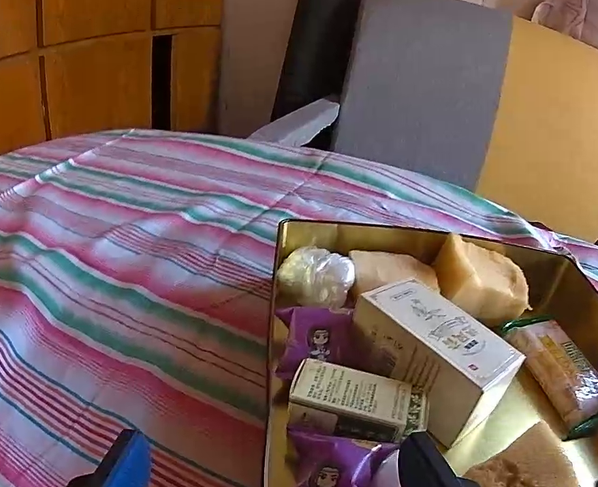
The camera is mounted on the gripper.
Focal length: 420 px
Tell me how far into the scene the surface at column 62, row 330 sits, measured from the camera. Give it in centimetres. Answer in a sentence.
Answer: The surface at column 62, row 330 has a depth from the camera of 26.5 cm.
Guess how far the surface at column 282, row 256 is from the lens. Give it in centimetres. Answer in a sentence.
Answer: Seen from the camera, the surface at column 282, row 256 lies at a depth of 32.2 cm.
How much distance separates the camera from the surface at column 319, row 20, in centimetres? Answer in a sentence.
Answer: The distance between the lens and the surface at column 319, row 20 is 104.2 cm.
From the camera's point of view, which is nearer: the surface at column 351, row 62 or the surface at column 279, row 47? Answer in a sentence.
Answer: When the surface at column 351, row 62 and the surface at column 279, row 47 are compared by distance to the camera, the closer is the surface at column 351, row 62.
